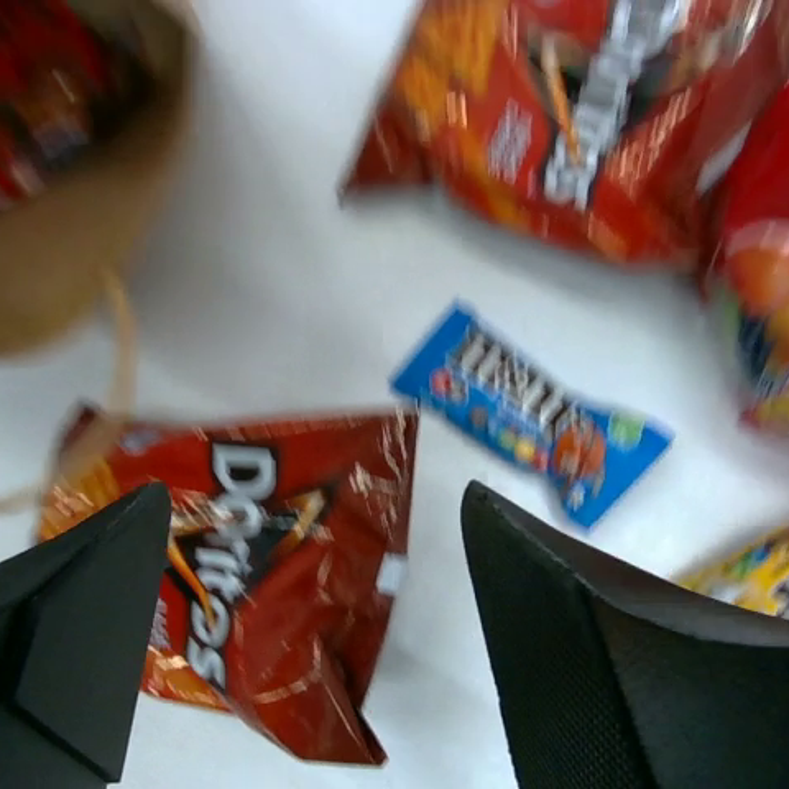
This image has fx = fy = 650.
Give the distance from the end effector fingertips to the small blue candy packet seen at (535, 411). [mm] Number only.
232
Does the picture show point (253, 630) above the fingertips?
no
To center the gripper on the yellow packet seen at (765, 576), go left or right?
right
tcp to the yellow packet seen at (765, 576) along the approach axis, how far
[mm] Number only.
50
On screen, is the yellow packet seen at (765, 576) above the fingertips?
no
